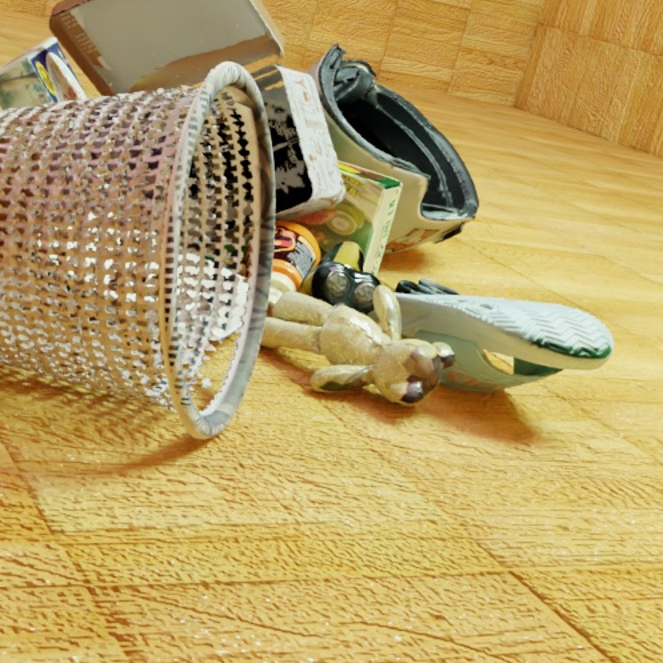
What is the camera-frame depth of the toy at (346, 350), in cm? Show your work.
Edge pixels: (263, 325), (453, 355)
Real size parallel to the image plane ≈ 14.2 cm
Size in the image = sqrt((453 - 263)^2 + (355 - 325)^2) = 192 px
Focal length ≈ 1220 px
Depth = focal length * real size / size in the image = 1220 * 14.2 / 192 = 90.2 cm
